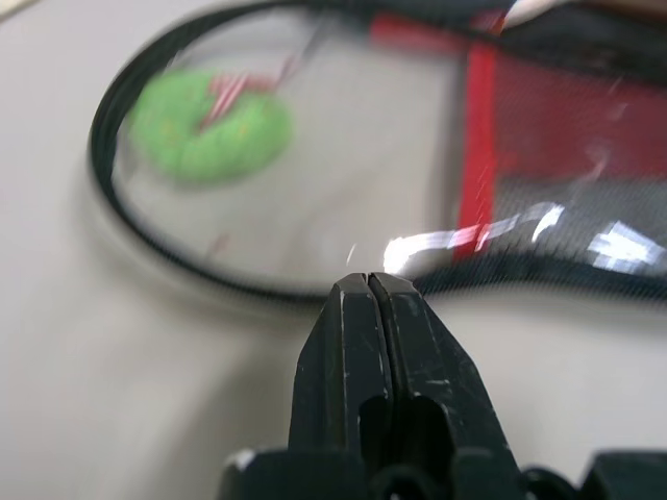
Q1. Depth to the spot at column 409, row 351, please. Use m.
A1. 0.066 m

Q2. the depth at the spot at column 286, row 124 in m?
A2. 0.165 m

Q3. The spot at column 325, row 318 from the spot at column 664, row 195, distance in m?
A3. 0.137 m

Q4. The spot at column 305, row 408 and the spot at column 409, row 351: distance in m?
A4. 0.019 m

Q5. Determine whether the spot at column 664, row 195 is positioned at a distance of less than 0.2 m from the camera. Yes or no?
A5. yes

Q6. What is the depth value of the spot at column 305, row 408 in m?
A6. 0.063 m

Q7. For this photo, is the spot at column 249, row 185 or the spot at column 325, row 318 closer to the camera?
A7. the spot at column 325, row 318

